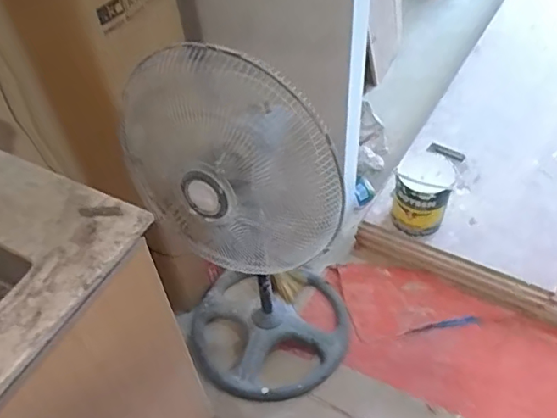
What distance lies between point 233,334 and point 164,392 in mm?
572

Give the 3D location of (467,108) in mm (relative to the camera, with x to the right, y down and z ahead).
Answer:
(746, -388, 2226)

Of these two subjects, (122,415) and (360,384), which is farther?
(360,384)

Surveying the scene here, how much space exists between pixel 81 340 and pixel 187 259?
2.786 feet

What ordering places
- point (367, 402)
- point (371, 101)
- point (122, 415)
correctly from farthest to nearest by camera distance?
point (371, 101)
point (367, 402)
point (122, 415)

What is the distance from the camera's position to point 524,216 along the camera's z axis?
1.83 m

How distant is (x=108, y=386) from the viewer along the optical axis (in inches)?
35.83

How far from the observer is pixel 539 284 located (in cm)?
165.0

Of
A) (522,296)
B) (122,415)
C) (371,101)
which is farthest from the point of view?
(371,101)

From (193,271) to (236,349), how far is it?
280mm

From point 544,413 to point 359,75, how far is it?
3.714 feet

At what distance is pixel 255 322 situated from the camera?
5.425ft

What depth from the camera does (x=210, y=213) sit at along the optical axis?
3.504 feet

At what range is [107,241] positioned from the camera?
81.5 centimetres

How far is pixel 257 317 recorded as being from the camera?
5.432 feet

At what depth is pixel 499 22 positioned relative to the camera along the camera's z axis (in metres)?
2.66

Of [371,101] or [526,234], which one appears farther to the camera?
[371,101]

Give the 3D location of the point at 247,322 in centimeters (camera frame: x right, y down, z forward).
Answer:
(-9.7, 35.9, 166.6)

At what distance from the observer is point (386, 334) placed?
1.68 meters

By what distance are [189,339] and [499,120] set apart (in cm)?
143.7

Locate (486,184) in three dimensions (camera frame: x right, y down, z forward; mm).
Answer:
(725, -77, 1935)

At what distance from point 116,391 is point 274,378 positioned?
712 mm

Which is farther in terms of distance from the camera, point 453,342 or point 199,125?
point 453,342
